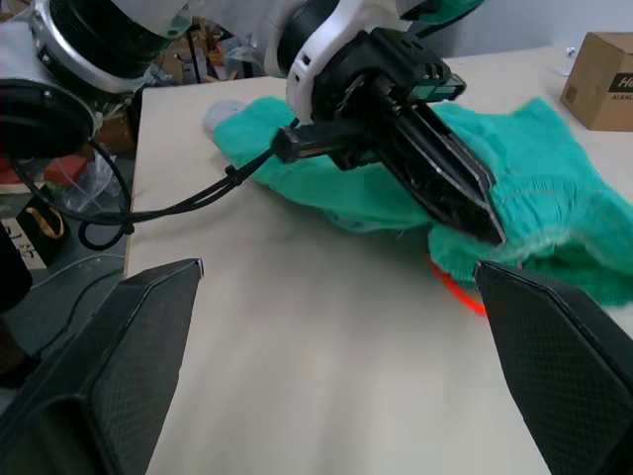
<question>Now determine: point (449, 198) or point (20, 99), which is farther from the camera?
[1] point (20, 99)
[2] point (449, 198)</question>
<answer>[1] point (20, 99)</answer>
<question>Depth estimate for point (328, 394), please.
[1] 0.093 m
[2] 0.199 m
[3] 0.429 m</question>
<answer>[2] 0.199 m</answer>
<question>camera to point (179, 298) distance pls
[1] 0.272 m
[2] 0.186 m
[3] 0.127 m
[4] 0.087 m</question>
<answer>[4] 0.087 m</answer>
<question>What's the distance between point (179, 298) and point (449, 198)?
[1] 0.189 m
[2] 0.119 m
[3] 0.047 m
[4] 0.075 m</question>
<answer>[2] 0.119 m</answer>
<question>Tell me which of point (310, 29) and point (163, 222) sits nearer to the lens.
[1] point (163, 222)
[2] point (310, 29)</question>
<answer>[2] point (310, 29)</answer>
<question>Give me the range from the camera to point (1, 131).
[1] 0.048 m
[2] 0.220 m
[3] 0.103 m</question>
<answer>[2] 0.220 m</answer>
